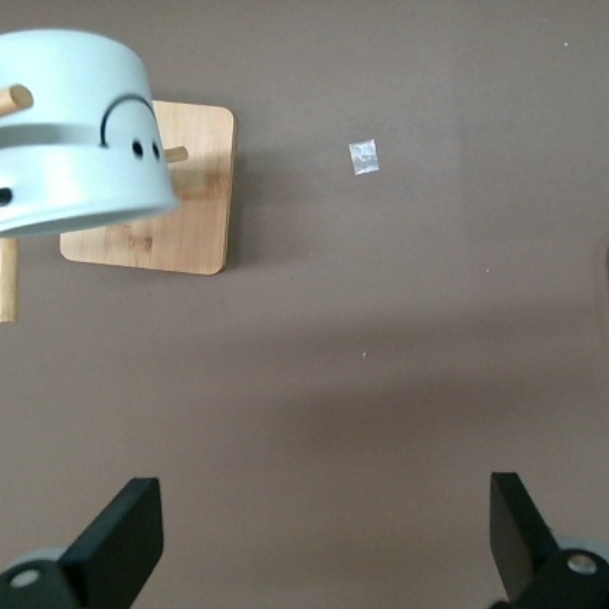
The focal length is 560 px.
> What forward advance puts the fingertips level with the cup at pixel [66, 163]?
~0.091m
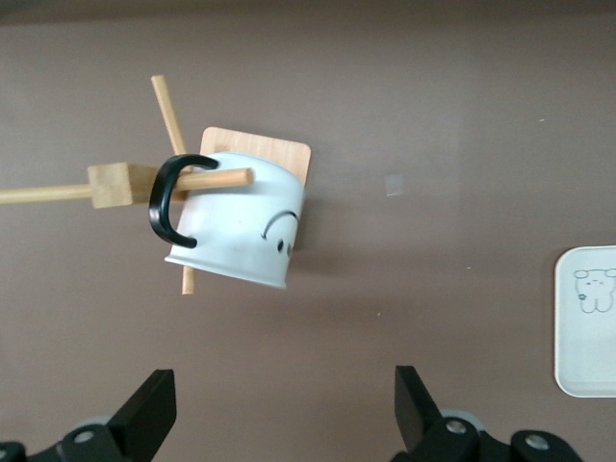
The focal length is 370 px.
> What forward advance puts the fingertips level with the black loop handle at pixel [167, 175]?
~0.069m
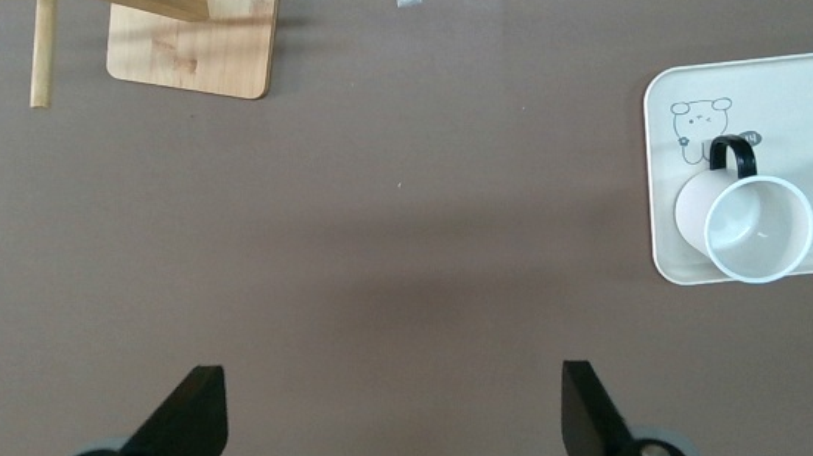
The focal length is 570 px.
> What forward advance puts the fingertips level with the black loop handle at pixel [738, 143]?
~0.340m
